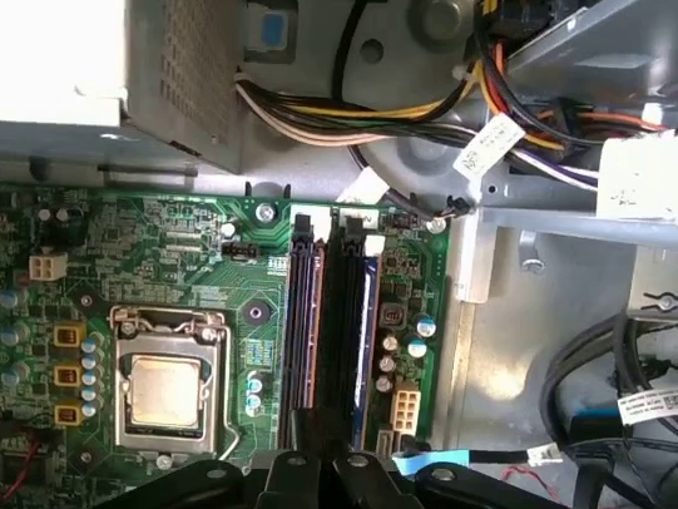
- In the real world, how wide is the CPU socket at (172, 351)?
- ~4.8 cm
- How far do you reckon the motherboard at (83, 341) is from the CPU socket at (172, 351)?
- ~3.9 cm
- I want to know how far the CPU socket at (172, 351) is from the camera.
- ~21.5 cm
